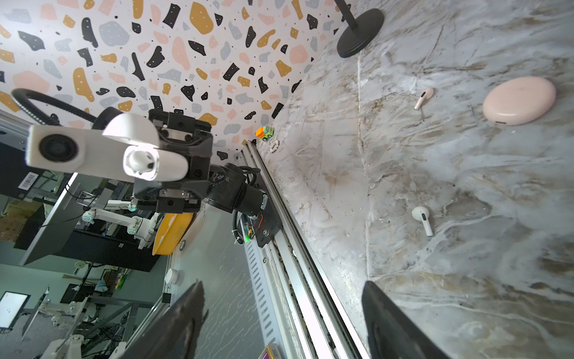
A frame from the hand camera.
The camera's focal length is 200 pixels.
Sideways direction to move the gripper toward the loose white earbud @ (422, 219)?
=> Right
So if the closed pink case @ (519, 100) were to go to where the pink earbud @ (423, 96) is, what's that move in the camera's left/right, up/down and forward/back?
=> 3.6 cm left / 3.7 cm up / 8.6 cm forward
